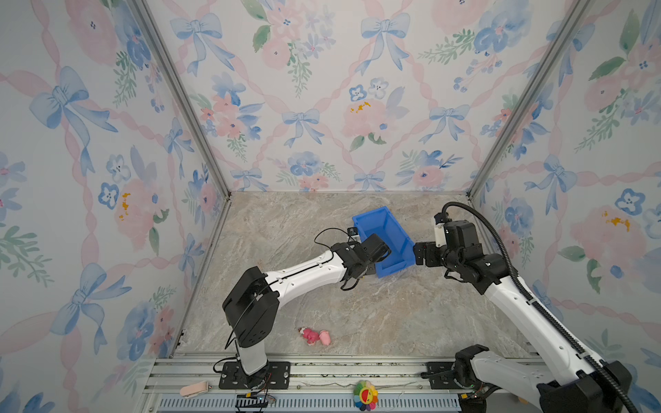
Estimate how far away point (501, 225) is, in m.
1.06
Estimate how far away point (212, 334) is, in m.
0.83
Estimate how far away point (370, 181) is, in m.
1.22
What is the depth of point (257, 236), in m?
1.07
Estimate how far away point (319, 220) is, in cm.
112.5
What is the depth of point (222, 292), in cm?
91.7
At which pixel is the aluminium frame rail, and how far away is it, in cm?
(402, 378), 76.9 cm
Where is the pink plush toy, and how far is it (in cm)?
(311, 337), 79.3 cm
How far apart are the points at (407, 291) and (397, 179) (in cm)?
53.0
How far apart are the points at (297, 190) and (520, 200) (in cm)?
92.1
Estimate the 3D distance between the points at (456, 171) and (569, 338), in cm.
86.4
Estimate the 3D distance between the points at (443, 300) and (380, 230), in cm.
35.5
